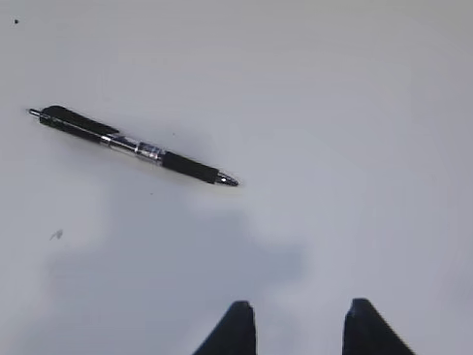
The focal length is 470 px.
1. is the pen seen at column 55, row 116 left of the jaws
yes
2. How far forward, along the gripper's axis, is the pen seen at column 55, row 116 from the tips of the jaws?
225 millimeters forward.
